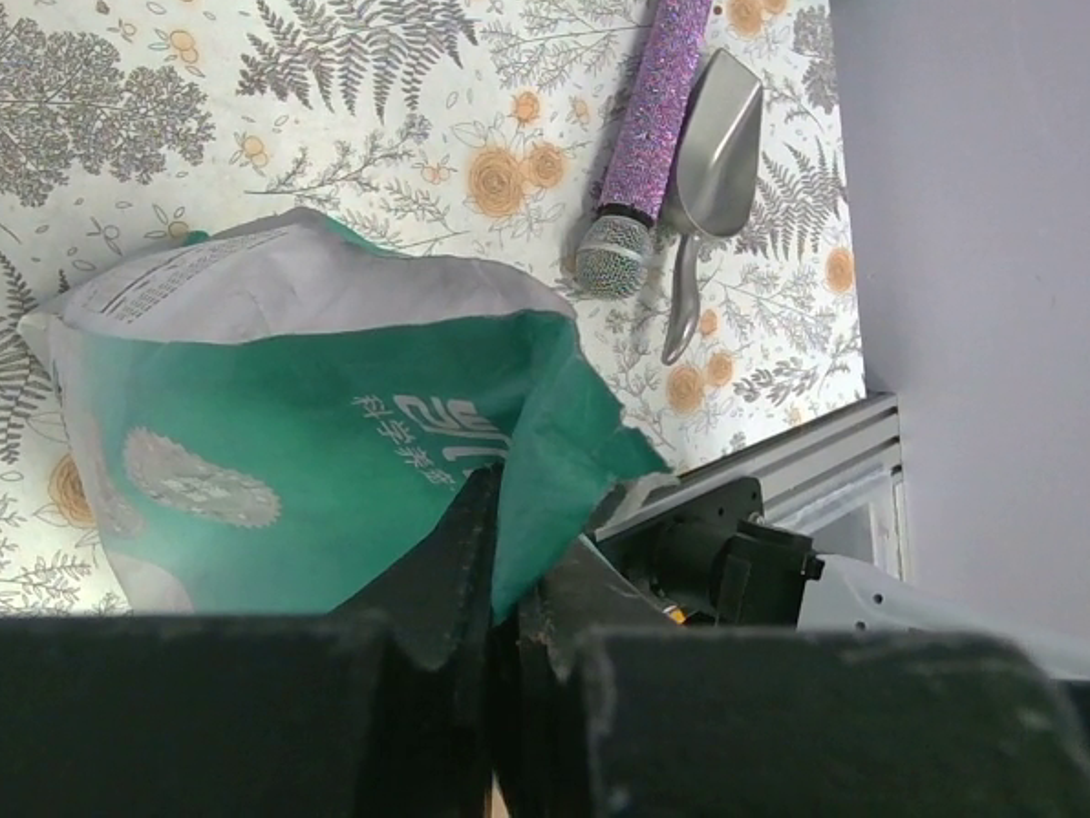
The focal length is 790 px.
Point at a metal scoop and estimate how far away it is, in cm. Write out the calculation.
Location: (712, 187)
Edges: (666, 363), (743, 66)
Size in pixels = sqrt((743 - 666)^2 + (363 - 66)^2) = 307 px
True size: about 22.9 cm
Distance = focal length * true size / size in pixels = 790 * 22.9 / 307 = 58.9 cm
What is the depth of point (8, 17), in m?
0.358
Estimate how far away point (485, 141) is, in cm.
50.0
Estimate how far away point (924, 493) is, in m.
0.772
